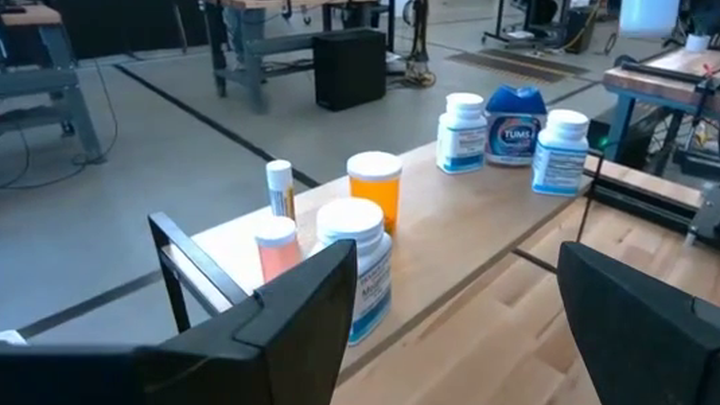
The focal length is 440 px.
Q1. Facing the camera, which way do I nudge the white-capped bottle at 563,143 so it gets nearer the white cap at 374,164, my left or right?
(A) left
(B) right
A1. (B) right

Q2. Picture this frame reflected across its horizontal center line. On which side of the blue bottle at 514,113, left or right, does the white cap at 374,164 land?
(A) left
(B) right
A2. (A) left

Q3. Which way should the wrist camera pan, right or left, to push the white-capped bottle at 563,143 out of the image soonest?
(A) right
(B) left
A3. (B) left

